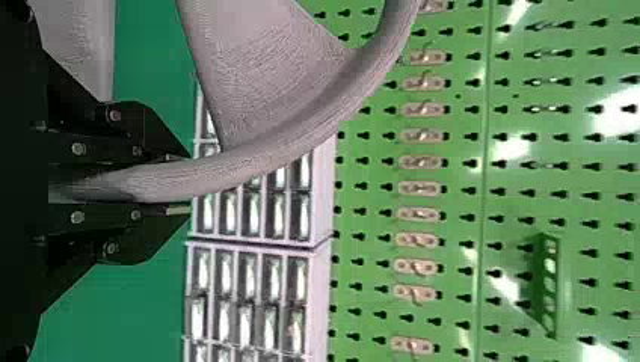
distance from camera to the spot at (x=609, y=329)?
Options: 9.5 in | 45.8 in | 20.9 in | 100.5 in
20.9 in
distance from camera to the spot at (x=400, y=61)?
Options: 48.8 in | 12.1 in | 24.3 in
24.3 in
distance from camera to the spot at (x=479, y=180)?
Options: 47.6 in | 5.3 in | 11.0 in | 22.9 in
22.9 in
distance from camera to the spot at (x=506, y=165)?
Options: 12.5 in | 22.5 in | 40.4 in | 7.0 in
22.5 in
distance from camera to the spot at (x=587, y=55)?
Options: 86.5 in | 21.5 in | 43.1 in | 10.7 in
21.5 in
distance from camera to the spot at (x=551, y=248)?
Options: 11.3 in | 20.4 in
20.4 in
